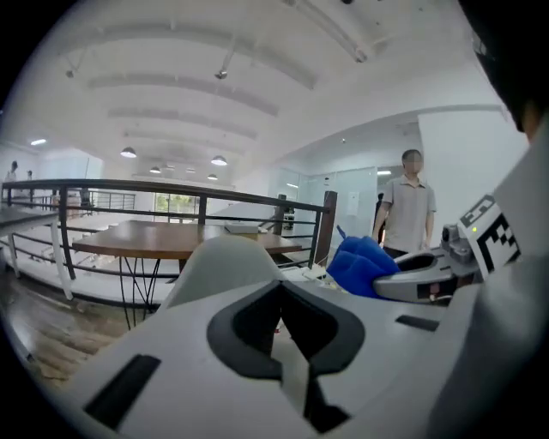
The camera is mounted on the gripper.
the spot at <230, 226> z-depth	74.7 cm
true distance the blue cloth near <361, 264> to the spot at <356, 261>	0.8 cm
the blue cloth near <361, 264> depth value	14.0 cm
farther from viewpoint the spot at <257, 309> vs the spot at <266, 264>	the spot at <266, 264>
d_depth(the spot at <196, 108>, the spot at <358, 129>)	113.2 cm
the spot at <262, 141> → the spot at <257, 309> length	440.4 cm
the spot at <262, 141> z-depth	369.5 cm
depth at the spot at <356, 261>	14.5 cm
